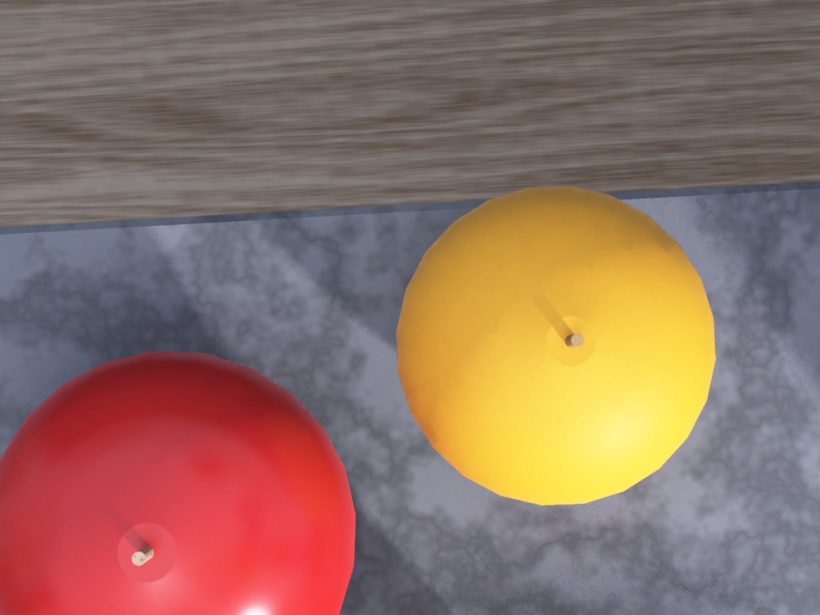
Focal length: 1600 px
### From this vantage point, how far off is point x=617, y=476? Tell me briefly.
It's 323 millimetres away.

### distance from point x=33, y=602 to point x=617, y=476? Tell me briefly.
Straight line: 117 millimetres.

### Point x=33, y=602 and point x=633, y=202: how much farther off is the second one? Tell me briefly.
Around 70 millimetres, I think.

